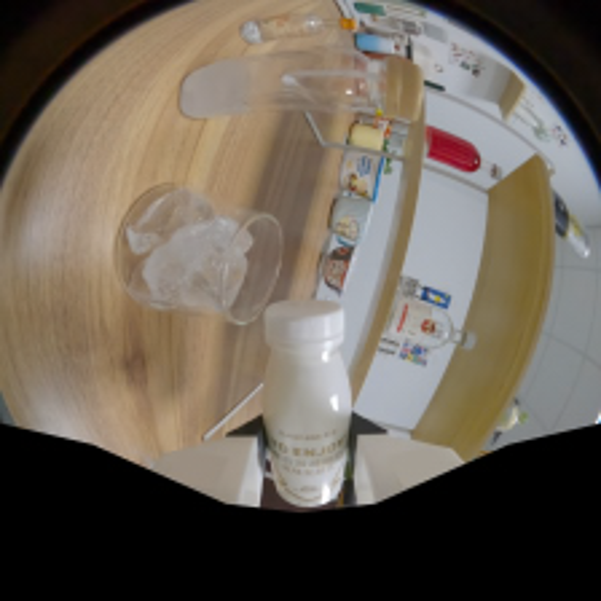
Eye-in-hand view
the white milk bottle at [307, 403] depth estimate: 10 cm
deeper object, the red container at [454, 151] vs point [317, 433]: The red container at [454, 151]
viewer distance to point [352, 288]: 200 cm
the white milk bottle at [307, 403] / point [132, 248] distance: 12 cm
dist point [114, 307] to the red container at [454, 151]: 31 cm
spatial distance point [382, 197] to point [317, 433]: 209 cm
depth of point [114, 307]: 11 cm
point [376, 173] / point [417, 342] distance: 46 cm
